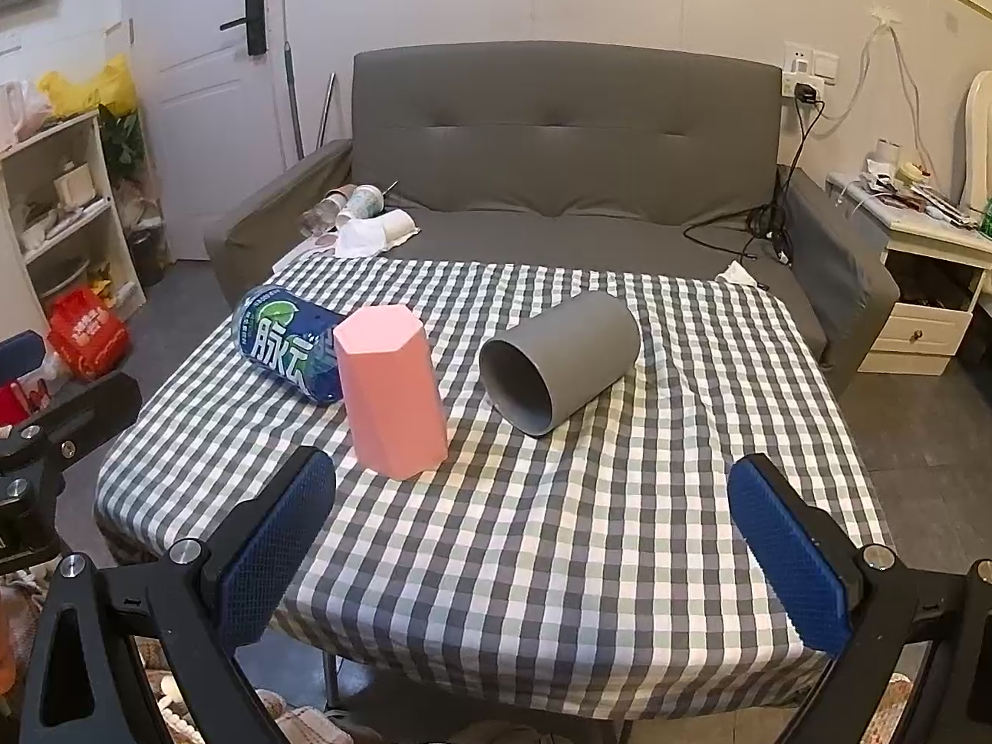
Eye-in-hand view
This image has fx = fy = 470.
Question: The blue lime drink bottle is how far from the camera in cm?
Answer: 31.1 cm.

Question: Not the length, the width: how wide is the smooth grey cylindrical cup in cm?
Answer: 6.6 cm.

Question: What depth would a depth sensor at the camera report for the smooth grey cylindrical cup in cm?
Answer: 28.2 cm.

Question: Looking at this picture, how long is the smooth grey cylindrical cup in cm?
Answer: 11.7 cm.

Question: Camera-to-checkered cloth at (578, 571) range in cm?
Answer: 22.9 cm.

